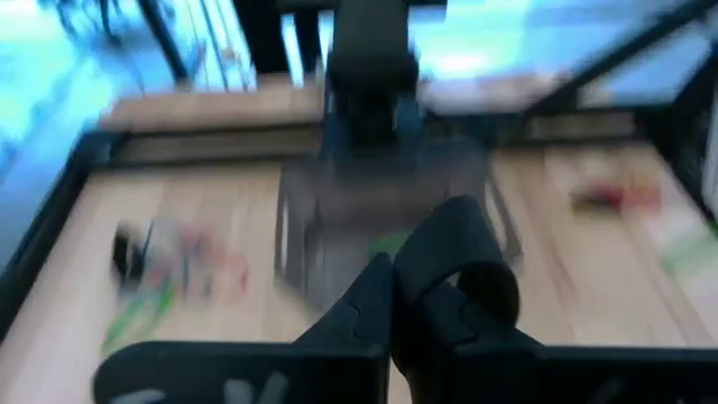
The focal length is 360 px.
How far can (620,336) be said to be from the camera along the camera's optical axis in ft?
1.011

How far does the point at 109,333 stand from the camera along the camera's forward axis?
33.6 centimetres

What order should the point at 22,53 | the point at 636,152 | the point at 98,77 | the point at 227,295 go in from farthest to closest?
the point at 22,53, the point at 98,77, the point at 636,152, the point at 227,295

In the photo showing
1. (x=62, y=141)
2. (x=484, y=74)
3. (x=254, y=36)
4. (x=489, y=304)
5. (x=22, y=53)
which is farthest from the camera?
(x=22, y=53)

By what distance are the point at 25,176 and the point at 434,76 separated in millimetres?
2097

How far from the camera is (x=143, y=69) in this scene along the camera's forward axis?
220.6 cm

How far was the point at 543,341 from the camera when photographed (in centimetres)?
30.9

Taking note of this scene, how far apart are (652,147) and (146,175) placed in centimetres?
61.7

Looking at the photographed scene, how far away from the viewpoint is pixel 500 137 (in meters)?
0.424

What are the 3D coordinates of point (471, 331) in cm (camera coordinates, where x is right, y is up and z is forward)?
(1.9, -2.1, 6.2)

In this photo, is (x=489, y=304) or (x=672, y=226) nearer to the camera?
(x=489, y=304)

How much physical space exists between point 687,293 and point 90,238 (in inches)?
23.79

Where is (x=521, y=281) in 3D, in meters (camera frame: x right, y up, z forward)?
(0.150, -0.071, 0.342)

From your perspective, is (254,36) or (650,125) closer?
(650,125)

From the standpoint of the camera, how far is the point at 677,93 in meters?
0.434

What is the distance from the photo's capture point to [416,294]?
76mm

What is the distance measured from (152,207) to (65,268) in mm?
103

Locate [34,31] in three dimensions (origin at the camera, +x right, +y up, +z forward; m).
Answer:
(-2.330, 1.233, 2.562)

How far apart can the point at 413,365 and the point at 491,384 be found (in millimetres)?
32

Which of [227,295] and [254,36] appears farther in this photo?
[254,36]

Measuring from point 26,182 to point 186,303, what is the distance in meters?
1.975

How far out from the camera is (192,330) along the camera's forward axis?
0.334m

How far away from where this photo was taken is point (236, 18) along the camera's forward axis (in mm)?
616
